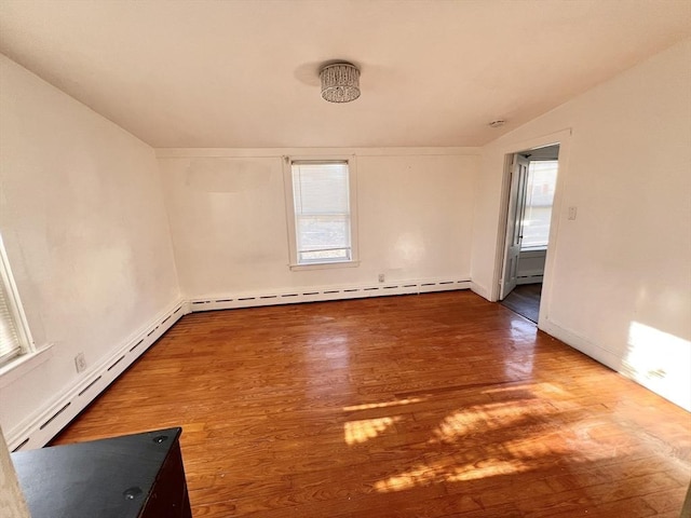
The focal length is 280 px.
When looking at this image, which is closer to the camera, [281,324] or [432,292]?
[281,324]

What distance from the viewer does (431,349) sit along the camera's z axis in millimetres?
2635

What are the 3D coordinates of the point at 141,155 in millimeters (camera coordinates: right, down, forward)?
(-2188, -1109, 2996)

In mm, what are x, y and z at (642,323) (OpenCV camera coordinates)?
(2210, 477, 2070)

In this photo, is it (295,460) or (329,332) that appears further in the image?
(329,332)

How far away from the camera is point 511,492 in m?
1.36

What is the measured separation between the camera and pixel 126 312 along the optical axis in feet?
8.48

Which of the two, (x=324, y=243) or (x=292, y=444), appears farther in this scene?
(x=324, y=243)

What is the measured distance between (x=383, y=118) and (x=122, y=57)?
2132 millimetres

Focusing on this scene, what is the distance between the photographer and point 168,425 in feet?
6.07

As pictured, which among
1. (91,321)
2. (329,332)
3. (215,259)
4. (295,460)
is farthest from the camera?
(215,259)

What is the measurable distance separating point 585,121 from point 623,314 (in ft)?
5.36

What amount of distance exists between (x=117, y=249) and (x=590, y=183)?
420cm

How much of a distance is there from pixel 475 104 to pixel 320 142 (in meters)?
1.72

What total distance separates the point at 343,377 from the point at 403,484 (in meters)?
0.93

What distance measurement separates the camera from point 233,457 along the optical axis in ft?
5.21

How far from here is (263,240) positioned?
368cm

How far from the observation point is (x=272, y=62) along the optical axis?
1.92 metres

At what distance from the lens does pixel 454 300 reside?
12.7 ft

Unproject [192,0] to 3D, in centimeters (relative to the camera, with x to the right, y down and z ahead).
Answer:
(-78, -132, 142)

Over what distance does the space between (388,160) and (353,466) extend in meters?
3.34

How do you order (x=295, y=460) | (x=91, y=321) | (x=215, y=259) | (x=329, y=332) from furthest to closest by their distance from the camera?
(x=215, y=259) > (x=329, y=332) > (x=91, y=321) > (x=295, y=460)

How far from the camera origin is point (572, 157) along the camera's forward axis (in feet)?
8.25
